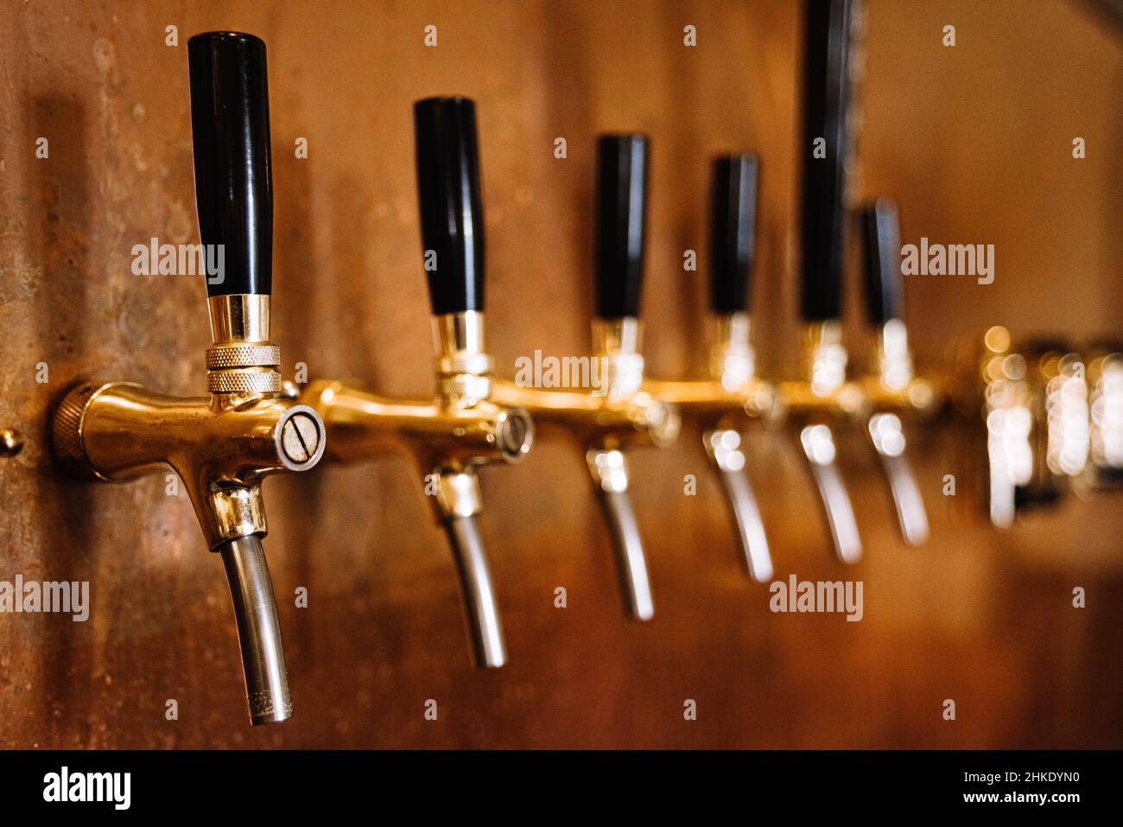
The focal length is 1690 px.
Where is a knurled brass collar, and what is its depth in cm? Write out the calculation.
Pixel: (74, 429)
Edges: (72, 470), (77, 385)
Apparent size = sqrt((77 - 72)^2 + (470 - 385)^2) = 85 px
Actual size: about 3.0 cm
Distance = focal length * actual size / apparent size = 1690 * 3.0 / 85 = 59.6 cm
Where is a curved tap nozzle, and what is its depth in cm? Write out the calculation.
Pixel: (256, 629)
Edges: (240, 537), (274, 722)
Apparent size = sqrt((274 - 240)^2 + (722 - 537)^2) = 188 px
Actual size: about 6.2 cm
Distance = focal length * actual size / apparent size = 1690 * 6.2 / 188 = 55.7 cm
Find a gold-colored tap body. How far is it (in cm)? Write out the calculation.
Pixel: (440, 452)
Edges: (434, 321), (504, 661)
Apparent size = sqrt((504 - 434)^2 + (661 - 321)^2) = 347 px
Actual size: about 13.6 cm
Distance = focal length * actual size / apparent size = 1690 * 13.6 / 347 = 66.2 cm
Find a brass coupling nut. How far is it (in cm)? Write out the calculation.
Pixel: (243, 367)
Edges: (206, 367), (277, 367)
Apparent size = 277 - 206 = 71 px
Actual size: about 2.4 cm
Distance = focal length * actual size / apparent size = 1690 * 2.4 / 71 = 57.1 cm
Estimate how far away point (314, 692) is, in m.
0.728
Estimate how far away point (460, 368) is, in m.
0.668
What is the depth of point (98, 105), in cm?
63.3
